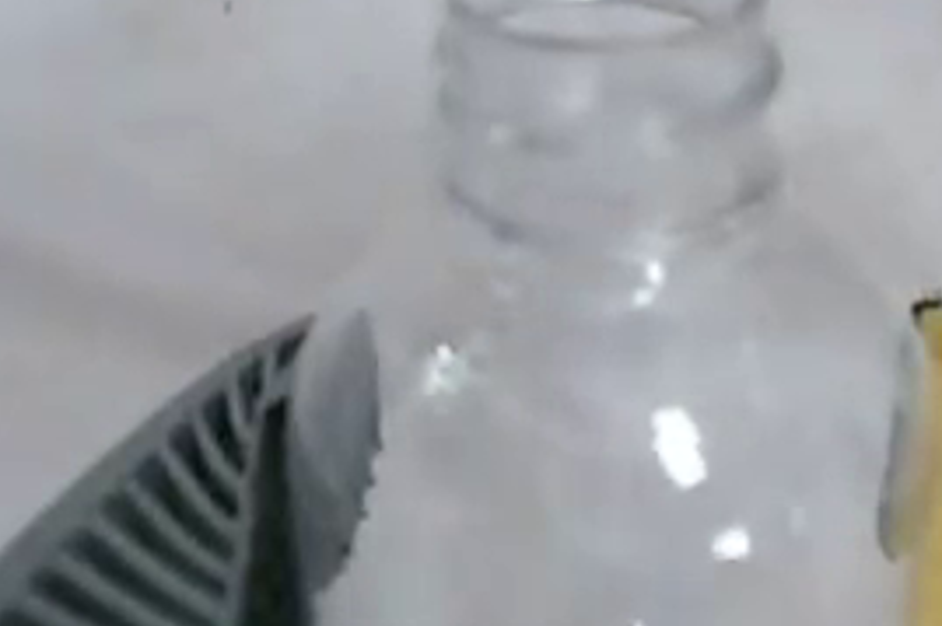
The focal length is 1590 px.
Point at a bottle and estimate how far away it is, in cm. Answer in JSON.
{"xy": [604, 449], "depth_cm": 12.7}
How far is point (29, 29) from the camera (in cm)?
14.2
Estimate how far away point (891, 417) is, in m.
0.131
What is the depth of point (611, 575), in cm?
12.5
